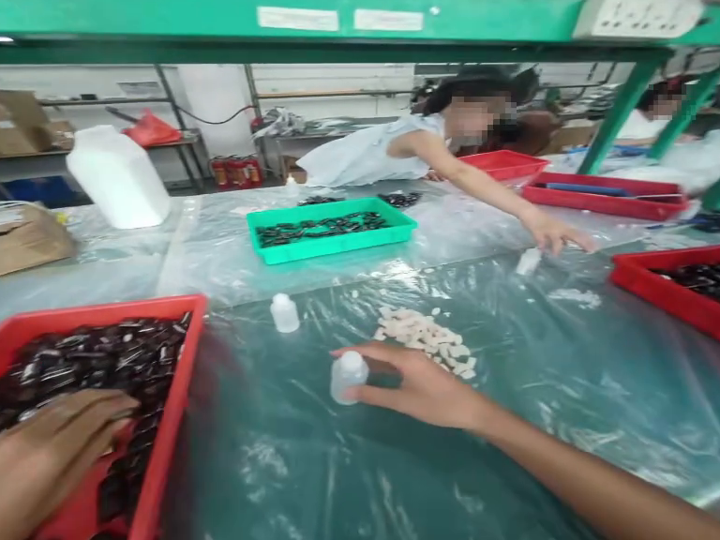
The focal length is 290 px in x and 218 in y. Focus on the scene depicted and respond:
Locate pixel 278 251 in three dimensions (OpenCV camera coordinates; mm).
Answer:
(-172, -53, 599)

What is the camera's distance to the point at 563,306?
0.51m

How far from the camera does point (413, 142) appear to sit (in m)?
0.79

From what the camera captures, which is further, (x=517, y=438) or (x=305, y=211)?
(x=305, y=211)

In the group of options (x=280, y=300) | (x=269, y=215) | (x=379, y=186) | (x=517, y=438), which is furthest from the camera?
(x=379, y=186)

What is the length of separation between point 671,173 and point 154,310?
1.44 meters

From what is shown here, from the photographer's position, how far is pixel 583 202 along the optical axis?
86.6cm

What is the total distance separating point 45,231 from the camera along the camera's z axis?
0.59 meters

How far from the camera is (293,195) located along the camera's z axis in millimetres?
946

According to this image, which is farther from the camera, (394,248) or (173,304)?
(394,248)

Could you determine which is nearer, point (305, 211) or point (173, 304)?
point (173, 304)

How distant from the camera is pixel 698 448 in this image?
0.33 m

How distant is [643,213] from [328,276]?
2.889 feet

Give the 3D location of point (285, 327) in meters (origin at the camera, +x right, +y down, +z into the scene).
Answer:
(-0.115, 0.111, 0.448)

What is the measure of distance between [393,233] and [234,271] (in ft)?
1.19

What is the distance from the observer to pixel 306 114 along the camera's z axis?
2.40 m

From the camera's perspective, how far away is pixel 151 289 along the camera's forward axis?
53.4 centimetres

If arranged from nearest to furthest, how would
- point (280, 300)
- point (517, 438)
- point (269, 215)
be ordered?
point (517, 438) < point (280, 300) < point (269, 215)

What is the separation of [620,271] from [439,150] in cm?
51.1

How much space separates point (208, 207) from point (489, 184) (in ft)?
2.63

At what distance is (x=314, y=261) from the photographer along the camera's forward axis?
623 mm

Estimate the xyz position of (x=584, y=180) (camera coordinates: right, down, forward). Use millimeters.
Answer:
(745, -400, 981)

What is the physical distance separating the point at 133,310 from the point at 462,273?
1.863 feet
